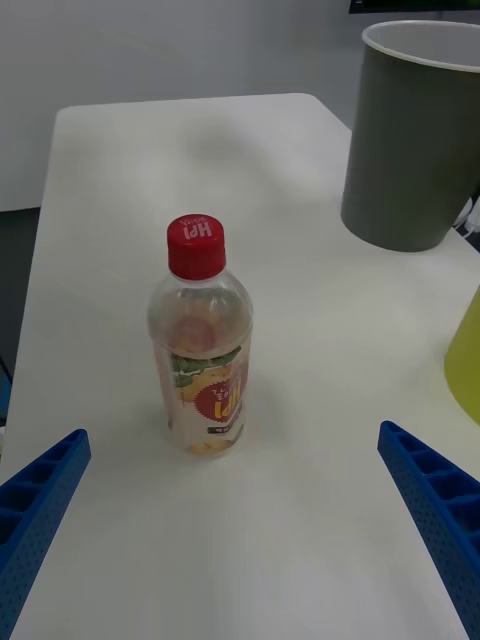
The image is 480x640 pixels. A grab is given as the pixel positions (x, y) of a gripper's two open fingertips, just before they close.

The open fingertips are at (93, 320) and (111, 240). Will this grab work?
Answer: No

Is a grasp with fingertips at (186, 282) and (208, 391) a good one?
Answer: No

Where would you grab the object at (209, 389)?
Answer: [[157, 275], [237, 273]]

